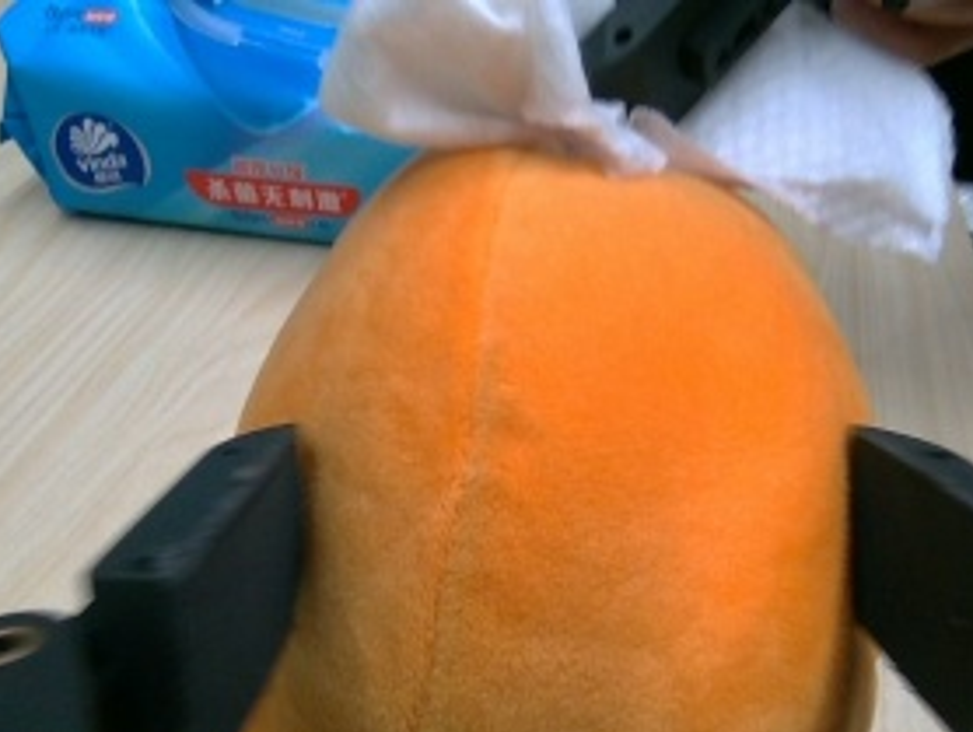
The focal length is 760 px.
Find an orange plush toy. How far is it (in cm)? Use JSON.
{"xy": [551, 509], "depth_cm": 7.5}
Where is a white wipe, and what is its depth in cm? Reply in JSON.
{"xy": [498, 71], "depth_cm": 10.7}
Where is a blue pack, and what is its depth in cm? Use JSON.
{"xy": [183, 131], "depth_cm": 24.6}
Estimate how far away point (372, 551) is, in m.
0.079
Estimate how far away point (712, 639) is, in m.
0.076
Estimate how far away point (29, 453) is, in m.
0.210
